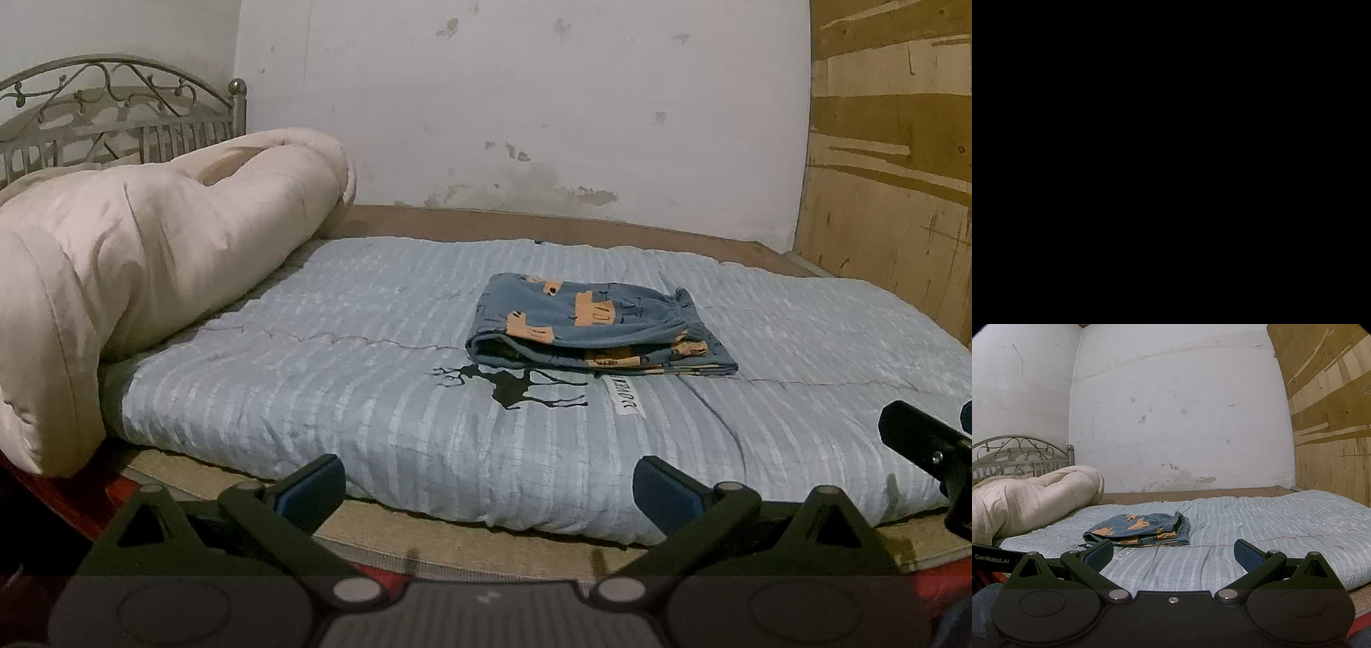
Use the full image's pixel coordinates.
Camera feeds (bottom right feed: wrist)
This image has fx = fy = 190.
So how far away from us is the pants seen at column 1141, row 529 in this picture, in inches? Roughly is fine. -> It's 16 in away.
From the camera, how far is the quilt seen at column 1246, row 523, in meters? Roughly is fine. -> Depth: 0.49 m.
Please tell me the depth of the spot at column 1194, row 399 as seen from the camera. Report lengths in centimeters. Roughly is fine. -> The camera is 159 cm from the spot at column 1194, row 399.
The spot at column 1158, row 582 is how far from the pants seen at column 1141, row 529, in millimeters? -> Best guess: 176 mm.
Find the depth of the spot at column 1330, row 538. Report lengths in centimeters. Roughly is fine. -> The spot at column 1330, row 538 sits about 28 cm away.
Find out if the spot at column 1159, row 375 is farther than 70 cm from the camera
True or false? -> true
